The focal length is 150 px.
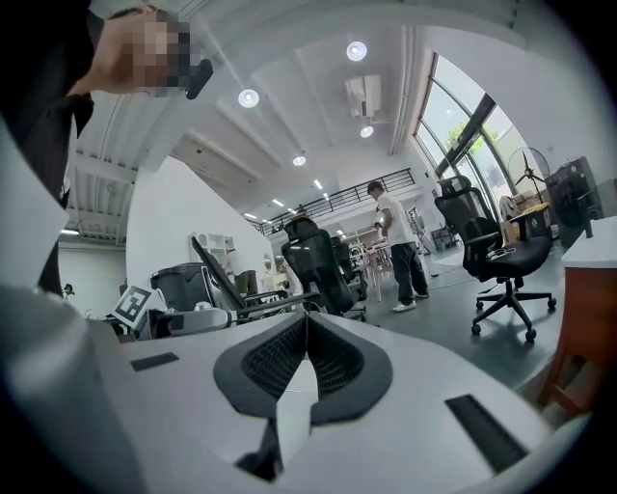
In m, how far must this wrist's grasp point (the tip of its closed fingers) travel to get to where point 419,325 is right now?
1.412

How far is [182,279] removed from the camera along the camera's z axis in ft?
3.419

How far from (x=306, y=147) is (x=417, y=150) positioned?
14.112ft

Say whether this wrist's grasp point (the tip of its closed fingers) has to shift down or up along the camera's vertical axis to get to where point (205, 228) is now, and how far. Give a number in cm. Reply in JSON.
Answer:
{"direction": "up", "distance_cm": 39.3}

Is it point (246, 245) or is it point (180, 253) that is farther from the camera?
point (246, 245)

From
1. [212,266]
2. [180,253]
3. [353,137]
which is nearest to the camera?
[212,266]

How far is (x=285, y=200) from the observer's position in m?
6.956

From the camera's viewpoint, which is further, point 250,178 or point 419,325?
point 250,178

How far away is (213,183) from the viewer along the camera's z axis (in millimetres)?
5827

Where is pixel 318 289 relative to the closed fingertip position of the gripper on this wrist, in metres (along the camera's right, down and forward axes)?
(0.083, 0.290, 0.960)

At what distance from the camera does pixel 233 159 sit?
16.870 feet

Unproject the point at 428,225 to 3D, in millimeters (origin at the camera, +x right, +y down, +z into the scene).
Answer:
(4748, -752, 4807)

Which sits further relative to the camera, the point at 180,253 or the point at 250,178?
the point at 250,178

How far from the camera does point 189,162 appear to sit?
14.639 ft

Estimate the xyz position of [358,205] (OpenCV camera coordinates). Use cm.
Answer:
(190.8, -150.9, 535.1)

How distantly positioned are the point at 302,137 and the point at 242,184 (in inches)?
146.07

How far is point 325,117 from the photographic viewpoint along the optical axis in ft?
13.490

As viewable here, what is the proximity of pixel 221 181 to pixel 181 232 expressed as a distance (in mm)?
5150

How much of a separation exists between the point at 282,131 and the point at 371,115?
3.180m

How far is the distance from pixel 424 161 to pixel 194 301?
21.051 ft

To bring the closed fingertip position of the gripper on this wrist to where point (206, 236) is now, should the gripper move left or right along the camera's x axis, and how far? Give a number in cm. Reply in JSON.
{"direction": "left", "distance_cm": 193.6}

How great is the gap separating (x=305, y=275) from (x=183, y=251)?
238.2cm

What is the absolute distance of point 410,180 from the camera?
4.765m

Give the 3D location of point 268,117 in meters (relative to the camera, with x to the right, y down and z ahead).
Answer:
(-1.360, -4.325, 3.954)

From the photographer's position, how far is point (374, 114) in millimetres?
3597

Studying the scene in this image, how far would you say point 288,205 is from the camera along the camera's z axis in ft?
23.217

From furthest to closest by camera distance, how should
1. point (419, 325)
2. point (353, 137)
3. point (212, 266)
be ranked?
1. point (353, 137)
2. point (419, 325)
3. point (212, 266)
